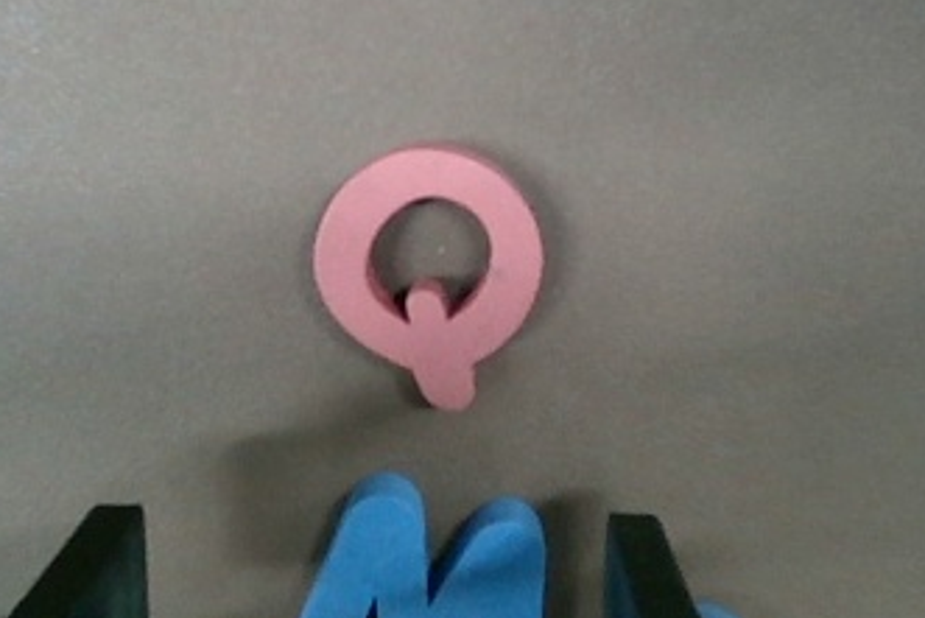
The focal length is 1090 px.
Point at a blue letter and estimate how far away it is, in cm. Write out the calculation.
Pixel: (484, 585)
Edge pixels: (322, 568), (541, 612)
Apparent size = sqrt((541 - 322)**2 + (612 - 568)**2) = 223 px
Actual size ~ 3.3 cm
Depth = focal length * actual size / apparent size = 1090 * 3.3 / 223 = 16.1 cm
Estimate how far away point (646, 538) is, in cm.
14.6
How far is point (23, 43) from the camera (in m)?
0.158
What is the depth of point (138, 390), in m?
0.166
